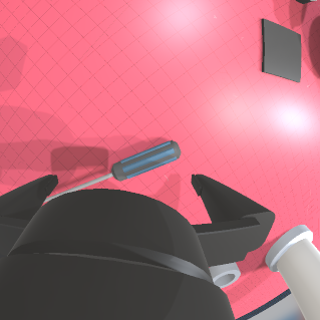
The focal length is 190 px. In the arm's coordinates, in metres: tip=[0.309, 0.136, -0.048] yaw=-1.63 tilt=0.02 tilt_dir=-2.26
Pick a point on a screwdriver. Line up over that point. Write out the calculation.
Screwdriver: pixel (135, 164)
Where the gripper would land: (123, 170)
Error right in the picture ≈ 0.009 m
Error up in the picture ≈ 0.005 m
Picture right, in the arm's axes = (cos(yaw), sin(yaw)) = (cos(-1.63), sin(-1.63)) = (-0.059, -0.998)
Picture up, in the arm's axes = (-sin(yaw), cos(yaw)) = (0.998, -0.059)
Move = error right × picture right + error up × picture up = 0.009 × (-0.059, -0.998) + 0.005 × (0.998, -0.059) = (0.004, -0.009) m
Target = tip + move = (0.309, 0.136) + (0.004, -0.009) = (0.313, 0.127) m
Length of the move = √(0.004² + (-0.009)²) = 0.010 m
Lined up before the move (within 0.02 m)? 0.010 < 0.02, so yes
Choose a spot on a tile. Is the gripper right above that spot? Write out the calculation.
Tile: pixel (281, 51)
Where the gripper would land: (123, 170)
Error right in the picture ≈ 0.140 m
Error up in the picture ≈ 0.104 m
Picture right, in the arm's axes = (cos(yaw), sin(yaw)) = (cos(-1.63), sin(-1.63)) = (-0.059, -0.998)
Picture up, in the arm's axes = (-sin(yaw), cos(yaw)) = (0.998, -0.059)
Move = error right × picture right + error up × picture up = 0.140 × (-0.059, -0.998) + 0.104 × (0.998, -0.059) = (0.096, -0.146) m
Target = tip + move = (0.309, 0.136) + (0.096, -0.146) = (0.405, -0.010) m
Length of the move = √(0.096² + (-0.146)²) = 0.175 m
Lined up (within 0.02 m)? 0.175 ≥ 0.02, so no
